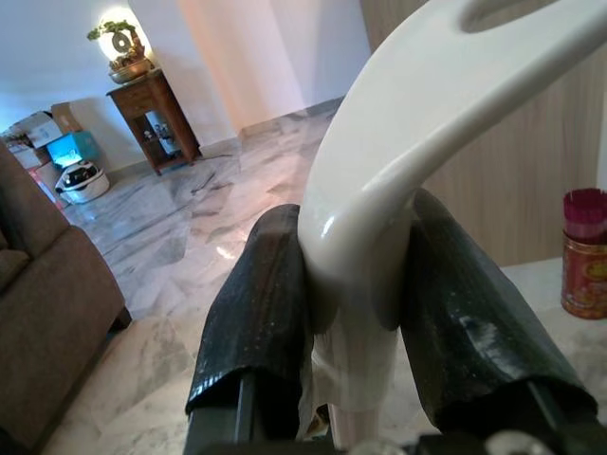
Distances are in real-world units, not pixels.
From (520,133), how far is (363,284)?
0.97m

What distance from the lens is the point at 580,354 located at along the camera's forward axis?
2.770ft

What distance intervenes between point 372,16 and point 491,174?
0.47 meters

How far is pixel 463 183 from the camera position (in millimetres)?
959

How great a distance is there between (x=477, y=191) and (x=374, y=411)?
0.96m

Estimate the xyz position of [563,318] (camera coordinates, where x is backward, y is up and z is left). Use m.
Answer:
(-0.915, -0.231, -0.628)

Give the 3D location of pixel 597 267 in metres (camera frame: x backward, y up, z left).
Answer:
(-0.810, -0.097, -0.628)

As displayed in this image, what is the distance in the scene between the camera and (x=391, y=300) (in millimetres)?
72

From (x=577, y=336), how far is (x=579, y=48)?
1031 mm

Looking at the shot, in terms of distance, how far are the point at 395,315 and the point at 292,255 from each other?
0.081 ft

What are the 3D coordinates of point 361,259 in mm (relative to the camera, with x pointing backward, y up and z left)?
(-63, -6, -10)

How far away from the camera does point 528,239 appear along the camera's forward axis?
1.03m

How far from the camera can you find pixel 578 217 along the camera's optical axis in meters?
0.79

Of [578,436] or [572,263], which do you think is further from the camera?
[572,263]

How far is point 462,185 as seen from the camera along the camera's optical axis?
37.87 inches

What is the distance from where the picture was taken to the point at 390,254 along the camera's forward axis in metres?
0.06

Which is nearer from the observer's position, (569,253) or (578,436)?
(578,436)

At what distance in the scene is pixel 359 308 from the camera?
0.235 feet

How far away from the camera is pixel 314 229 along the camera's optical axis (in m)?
0.07

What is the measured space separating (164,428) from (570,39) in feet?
3.99

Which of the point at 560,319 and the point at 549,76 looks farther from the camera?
the point at 560,319
